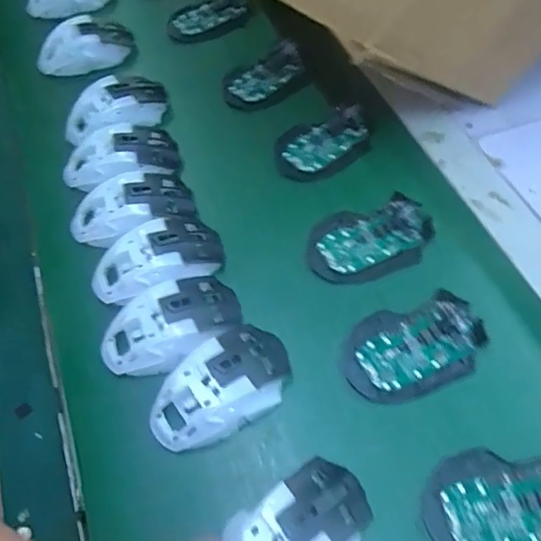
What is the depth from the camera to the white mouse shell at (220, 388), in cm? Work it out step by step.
Edge pixels: (149, 428), (285, 347)
Actual span across the line of sight ≈ 12.3 cm
Apparent span = sqrt((285 - 149)^2 + (428 - 347)^2) = 158 px
Focal length ≈ 530 px
Distance = focal length * actual span / apparent span = 530 * 12.3 / 158 = 41.3 cm
